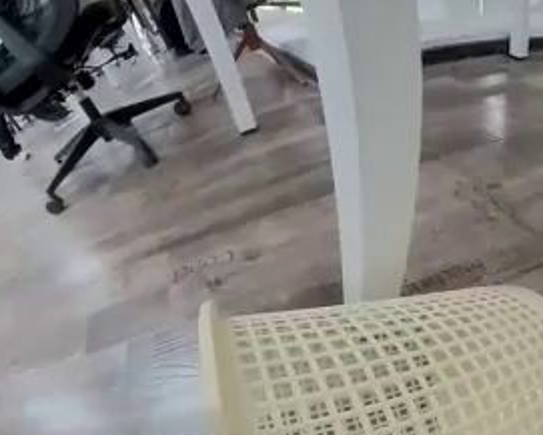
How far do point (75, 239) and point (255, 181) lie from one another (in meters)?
0.543

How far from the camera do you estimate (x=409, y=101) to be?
192mm

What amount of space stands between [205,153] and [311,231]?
0.489 m

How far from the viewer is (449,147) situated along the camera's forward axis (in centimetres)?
65.5

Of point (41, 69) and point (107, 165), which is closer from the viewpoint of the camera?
point (41, 69)

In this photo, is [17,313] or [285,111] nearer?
[17,313]

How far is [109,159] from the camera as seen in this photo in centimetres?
113.7

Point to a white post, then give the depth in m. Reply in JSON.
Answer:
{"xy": [345, 77], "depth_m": 0.180}

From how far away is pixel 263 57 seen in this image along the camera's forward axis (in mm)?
1582

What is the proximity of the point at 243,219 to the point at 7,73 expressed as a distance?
787mm

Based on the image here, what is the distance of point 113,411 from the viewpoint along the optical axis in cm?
35.5

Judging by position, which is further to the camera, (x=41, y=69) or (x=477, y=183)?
(x=41, y=69)

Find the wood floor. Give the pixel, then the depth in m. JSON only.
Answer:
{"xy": [75, 277], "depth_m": 0.632}

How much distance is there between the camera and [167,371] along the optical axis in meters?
0.395

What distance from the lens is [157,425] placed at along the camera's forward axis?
33.1 centimetres

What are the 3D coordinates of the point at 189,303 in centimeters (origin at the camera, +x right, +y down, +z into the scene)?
(-14.0, 14.6, 48.8)

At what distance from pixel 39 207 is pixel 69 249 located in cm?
51.0

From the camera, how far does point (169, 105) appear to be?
140.5 centimetres

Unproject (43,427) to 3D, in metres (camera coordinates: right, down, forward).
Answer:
(-0.393, 0.350, 0.343)
